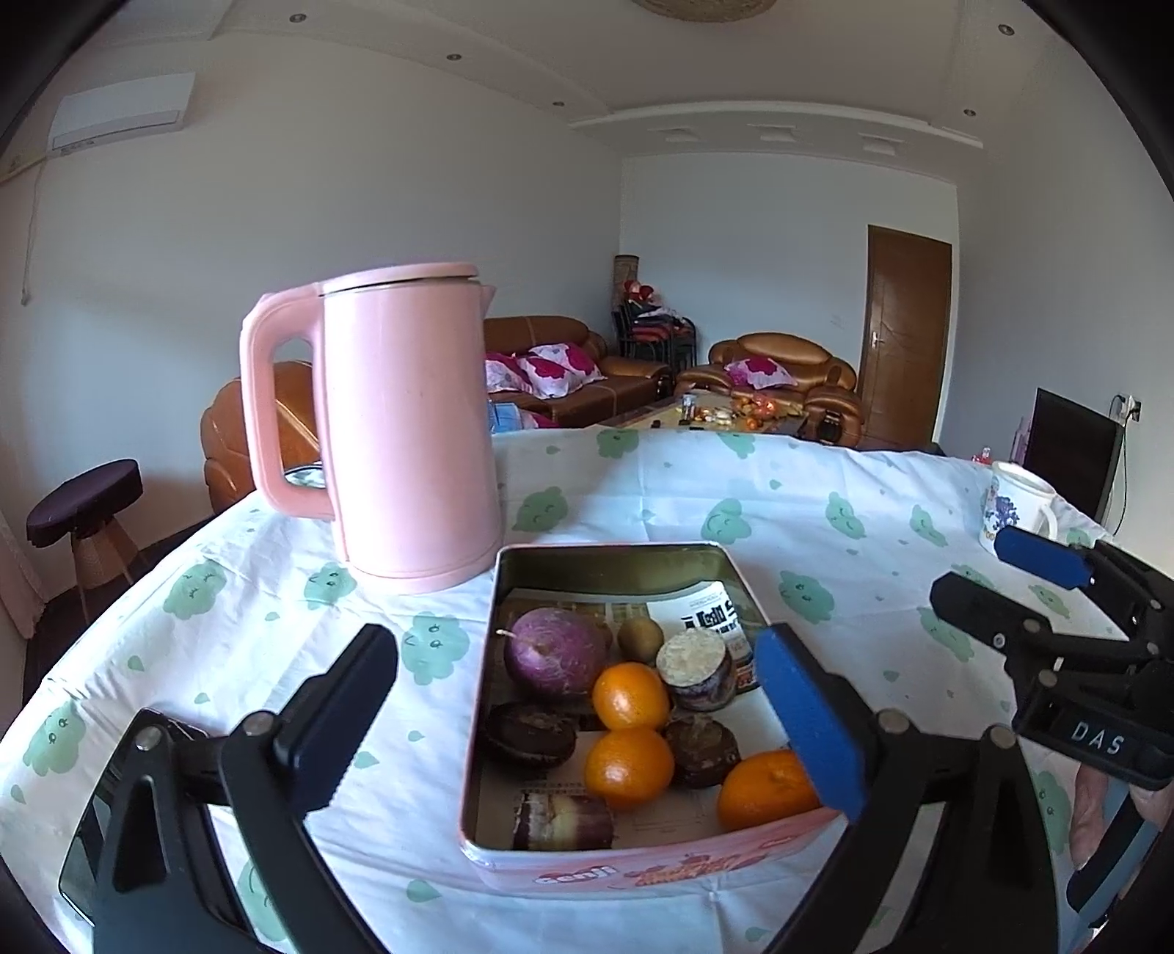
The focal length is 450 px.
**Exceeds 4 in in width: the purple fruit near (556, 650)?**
No.

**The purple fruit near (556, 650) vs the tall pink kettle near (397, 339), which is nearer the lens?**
The purple fruit.

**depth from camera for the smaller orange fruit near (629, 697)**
8 in.

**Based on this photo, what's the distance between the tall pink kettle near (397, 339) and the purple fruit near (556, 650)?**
8 in.

